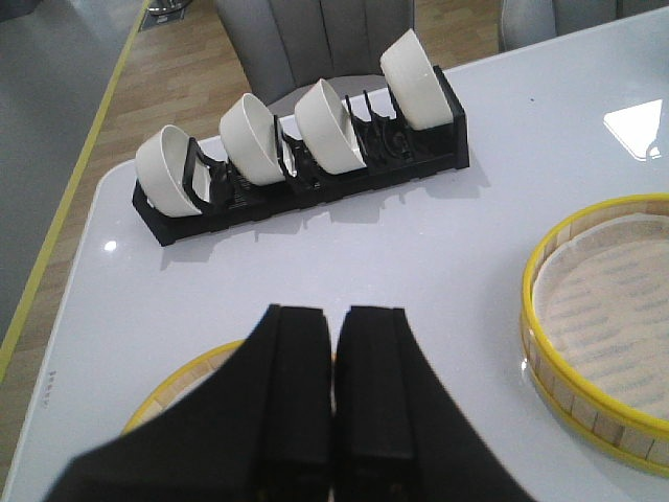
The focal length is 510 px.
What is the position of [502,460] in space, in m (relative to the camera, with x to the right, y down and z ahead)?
(0.127, 0.177, 0.393)

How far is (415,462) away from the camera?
7.1 cm

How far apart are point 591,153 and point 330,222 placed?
313 mm

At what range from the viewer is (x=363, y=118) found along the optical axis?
745 mm

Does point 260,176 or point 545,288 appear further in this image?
point 260,176

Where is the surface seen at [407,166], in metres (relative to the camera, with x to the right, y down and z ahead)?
(0.087, -0.074, 0.623)

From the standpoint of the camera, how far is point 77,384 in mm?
539

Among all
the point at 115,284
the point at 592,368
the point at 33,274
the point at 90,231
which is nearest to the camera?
the point at 592,368

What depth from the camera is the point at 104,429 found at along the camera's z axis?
49.4 cm

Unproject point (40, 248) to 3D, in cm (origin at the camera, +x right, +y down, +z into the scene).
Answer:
(-122.4, 8.5, 214.3)

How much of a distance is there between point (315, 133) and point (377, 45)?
2.893 ft

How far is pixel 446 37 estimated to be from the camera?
8.585ft

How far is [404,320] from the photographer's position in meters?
0.109

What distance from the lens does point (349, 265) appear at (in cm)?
56.6

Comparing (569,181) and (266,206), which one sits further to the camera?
(266,206)

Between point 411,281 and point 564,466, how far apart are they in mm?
213

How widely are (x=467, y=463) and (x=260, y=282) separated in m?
0.519

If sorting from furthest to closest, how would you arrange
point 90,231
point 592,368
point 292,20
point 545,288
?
point 292,20 > point 90,231 > point 545,288 > point 592,368

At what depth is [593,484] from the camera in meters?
0.368

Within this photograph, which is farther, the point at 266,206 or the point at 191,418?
the point at 266,206

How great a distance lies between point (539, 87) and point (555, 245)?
0.339 m

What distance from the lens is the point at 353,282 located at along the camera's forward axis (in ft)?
1.797

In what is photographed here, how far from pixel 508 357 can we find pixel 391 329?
1.250 ft
